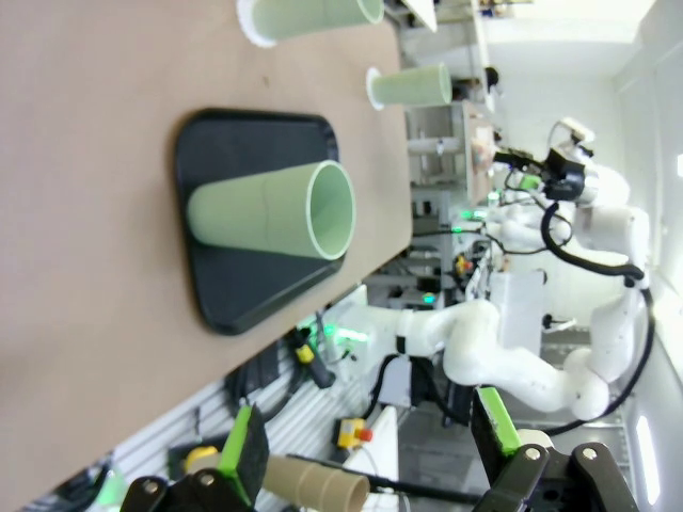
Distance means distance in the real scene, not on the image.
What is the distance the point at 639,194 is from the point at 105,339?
16.642 ft

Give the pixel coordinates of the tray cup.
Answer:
[271, 208]

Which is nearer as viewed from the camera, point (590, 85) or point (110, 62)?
point (110, 62)

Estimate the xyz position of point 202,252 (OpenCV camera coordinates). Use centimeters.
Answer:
(-15.4, -1.2, 40.8)

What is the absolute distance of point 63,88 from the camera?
24.3 centimetres

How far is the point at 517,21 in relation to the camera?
2.85m

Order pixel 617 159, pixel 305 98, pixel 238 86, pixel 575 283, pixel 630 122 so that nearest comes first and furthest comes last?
pixel 238 86, pixel 305 98, pixel 630 122, pixel 617 159, pixel 575 283

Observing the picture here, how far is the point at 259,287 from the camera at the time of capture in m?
0.50

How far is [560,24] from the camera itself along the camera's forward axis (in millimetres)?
2734

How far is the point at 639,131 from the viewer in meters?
3.41

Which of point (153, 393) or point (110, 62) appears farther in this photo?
point (153, 393)

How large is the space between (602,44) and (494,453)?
4.21 meters

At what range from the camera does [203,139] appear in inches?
15.56

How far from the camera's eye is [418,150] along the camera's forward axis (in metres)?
1.97

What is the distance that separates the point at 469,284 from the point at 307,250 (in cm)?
221.9

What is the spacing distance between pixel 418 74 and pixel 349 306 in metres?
0.59

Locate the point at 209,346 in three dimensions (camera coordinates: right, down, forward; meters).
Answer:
(-0.153, 0.095, 0.422)

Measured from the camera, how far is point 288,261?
0.55 metres
